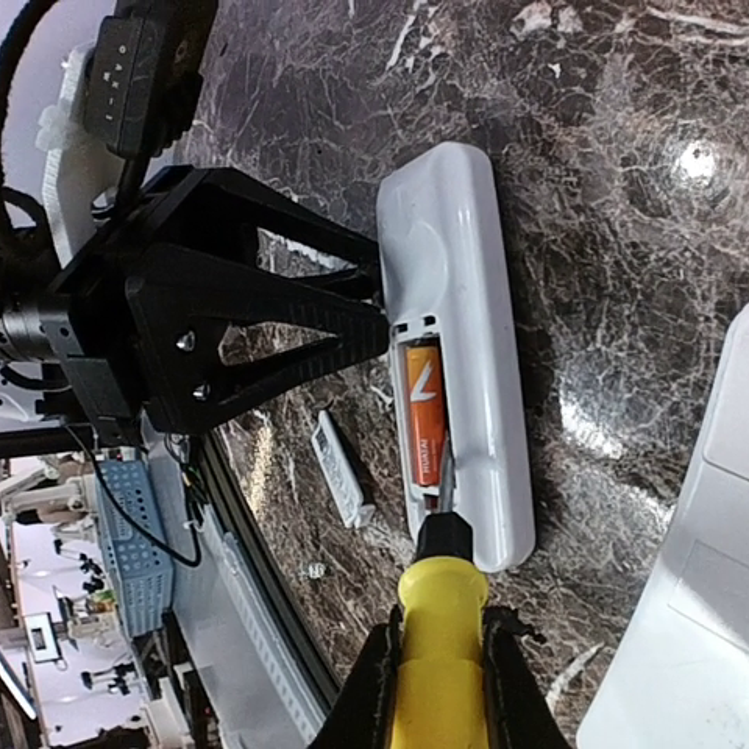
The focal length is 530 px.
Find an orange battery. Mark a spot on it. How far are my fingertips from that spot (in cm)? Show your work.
Where the fingertips would meet: pixel (440, 646), depth ≈ 9.4 cm
Orange battery: pixel (425, 373), depth ≈ 16.0 cm
Forward = object depth − fingertip depth = 16.0 − 9.4 = 6.6 cm
Right of the fingertips ≈ -0.5 cm
Down from the fingertips ≈ -5.2 cm
Distance = √(forward² + right² + down²) = √(6.6² + (-0.5)² + (-5.2)²) = 8.4 cm
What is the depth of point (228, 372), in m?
0.173
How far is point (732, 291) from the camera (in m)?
0.106
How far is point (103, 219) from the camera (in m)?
0.153
